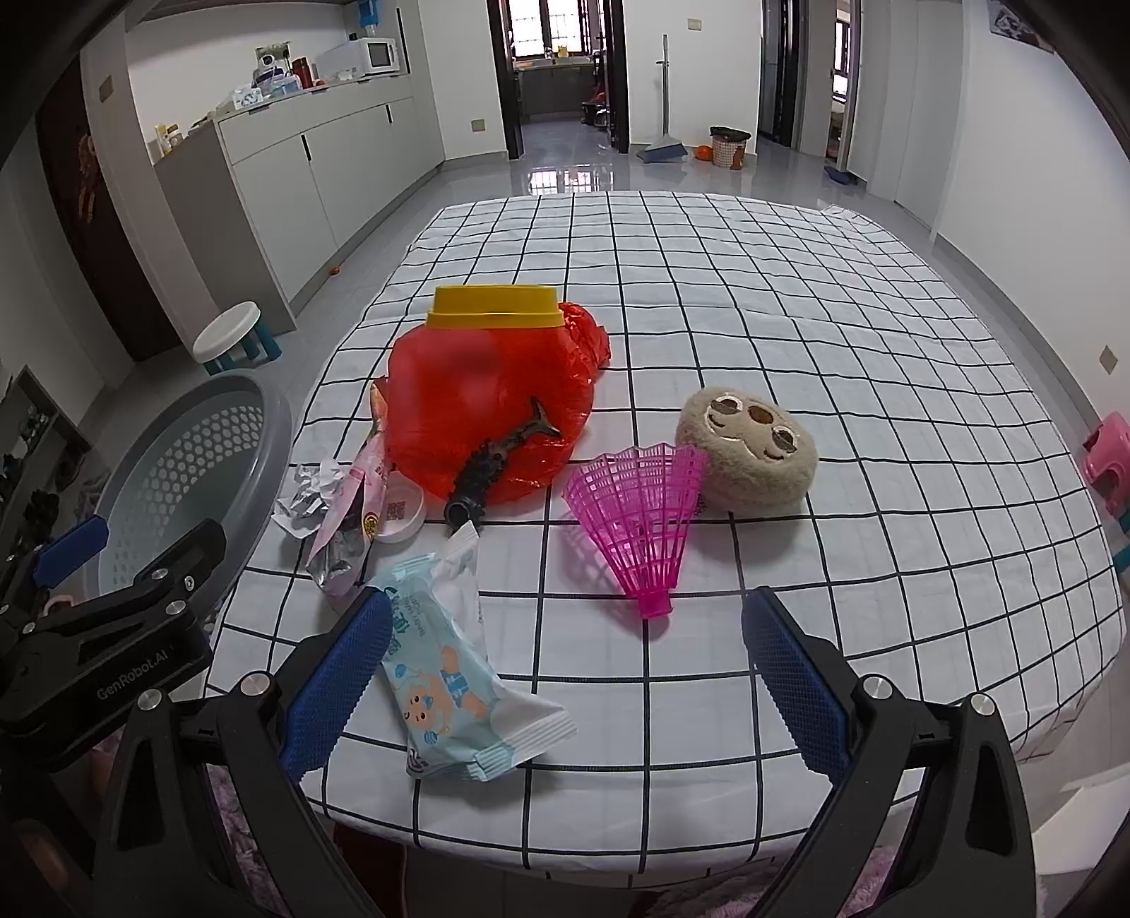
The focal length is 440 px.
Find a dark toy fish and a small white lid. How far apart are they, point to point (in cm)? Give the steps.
Dark toy fish: pixel (495, 460), depth ≈ 21.3 cm
Small white lid: pixel (403, 513), depth ≈ 21.4 cm
Gap across the image ≈ 5.6 cm
Depth gap = 21.4 − 21.3 = 0.1 cm
Total distance = √(gap across the image² + depth gap²) = √(5.6² + 0.1²) = 5.6 cm
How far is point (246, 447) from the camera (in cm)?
36.0
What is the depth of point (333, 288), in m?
1.37
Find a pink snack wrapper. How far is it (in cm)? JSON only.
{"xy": [350, 530], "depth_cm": 18.4}
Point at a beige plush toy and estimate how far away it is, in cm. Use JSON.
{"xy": [749, 445], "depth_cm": 18.6}
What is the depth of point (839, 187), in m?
2.10
